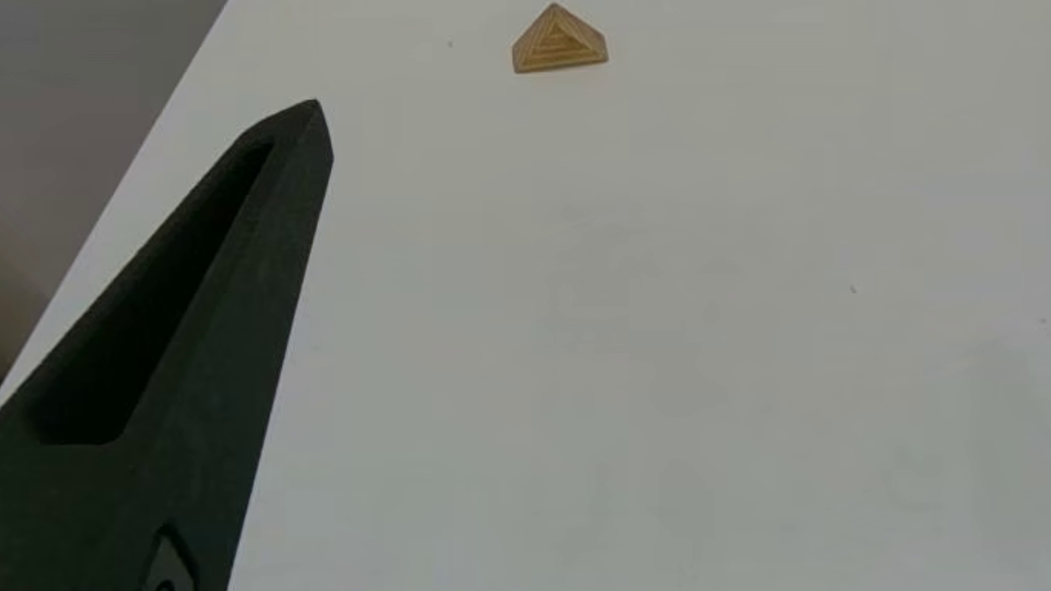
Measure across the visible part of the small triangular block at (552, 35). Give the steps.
Real size ≈ 4.2 cm
Opposite edges: (515, 41), (596, 30)
Size in the image = sqrt((596 - 515)^2 + (41 - 30)^2) = 82 px
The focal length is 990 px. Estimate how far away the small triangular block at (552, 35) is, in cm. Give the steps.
Distance from the camera = focal length * real size / size in the image = 990 * 4.2 / 82 = 50.7 cm
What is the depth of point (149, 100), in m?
0.861
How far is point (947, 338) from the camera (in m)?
0.360
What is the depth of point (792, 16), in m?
0.528
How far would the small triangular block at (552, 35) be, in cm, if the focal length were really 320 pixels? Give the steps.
Distance from the camera = focal length * real size / size in the image = 320 * 4.2 / 82 = 16.4 cm
